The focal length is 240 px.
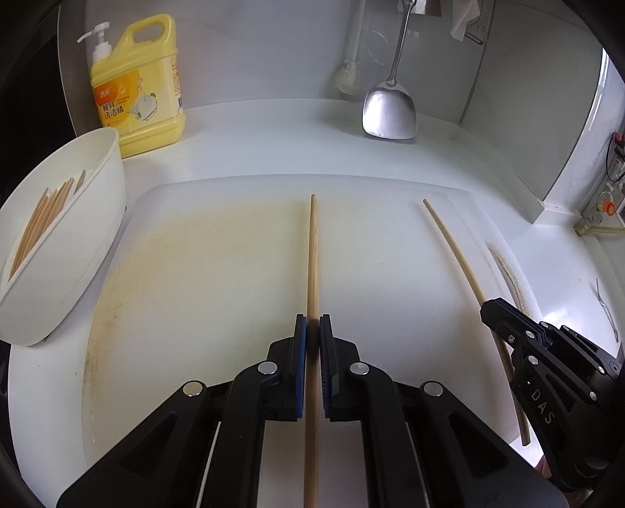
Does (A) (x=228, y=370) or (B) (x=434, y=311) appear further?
(B) (x=434, y=311)

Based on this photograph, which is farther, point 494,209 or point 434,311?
point 494,209

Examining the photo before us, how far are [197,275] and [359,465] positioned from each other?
0.154 meters

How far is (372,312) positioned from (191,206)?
173mm

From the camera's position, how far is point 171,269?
15.1 cm

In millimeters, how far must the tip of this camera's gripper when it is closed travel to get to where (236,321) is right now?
45

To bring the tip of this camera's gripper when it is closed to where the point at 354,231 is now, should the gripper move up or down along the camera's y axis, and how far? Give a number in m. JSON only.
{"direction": "up", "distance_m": 0.059}

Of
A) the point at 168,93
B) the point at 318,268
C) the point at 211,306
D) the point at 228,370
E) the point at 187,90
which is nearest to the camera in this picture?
the point at 228,370

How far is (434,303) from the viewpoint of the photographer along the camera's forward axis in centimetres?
15.3

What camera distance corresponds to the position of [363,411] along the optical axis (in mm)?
63

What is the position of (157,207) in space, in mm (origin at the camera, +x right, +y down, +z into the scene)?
(-147, -51, 188)

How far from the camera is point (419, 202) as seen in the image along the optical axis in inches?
8.71

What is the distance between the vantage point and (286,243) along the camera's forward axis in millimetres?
173

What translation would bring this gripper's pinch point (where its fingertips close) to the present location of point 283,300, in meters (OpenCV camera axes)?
(-0.018, -0.011, 0.015)

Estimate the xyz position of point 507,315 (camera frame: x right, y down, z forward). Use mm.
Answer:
(122, 34, 111)

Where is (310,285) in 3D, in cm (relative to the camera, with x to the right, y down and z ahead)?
(-0.1, 1.5, 14.9)

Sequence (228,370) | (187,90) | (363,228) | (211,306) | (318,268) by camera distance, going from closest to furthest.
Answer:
1. (228,370)
2. (211,306)
3. (318,268)
4. (363,228)
5. (187,90)

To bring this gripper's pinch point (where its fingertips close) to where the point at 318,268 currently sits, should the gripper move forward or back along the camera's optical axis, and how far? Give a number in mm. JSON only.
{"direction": "forward", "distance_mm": 31}

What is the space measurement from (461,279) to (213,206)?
217 mm

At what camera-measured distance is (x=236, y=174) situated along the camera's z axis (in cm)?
24.1

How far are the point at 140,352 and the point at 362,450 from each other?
0.141 meters

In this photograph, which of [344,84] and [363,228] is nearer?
[363,228]

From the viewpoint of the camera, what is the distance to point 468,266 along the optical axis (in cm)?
17.4

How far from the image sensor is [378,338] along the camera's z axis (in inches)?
5.32

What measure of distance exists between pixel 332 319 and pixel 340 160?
211 millimetres

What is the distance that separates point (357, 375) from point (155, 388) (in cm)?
11.6

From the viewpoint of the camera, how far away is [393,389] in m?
0.064
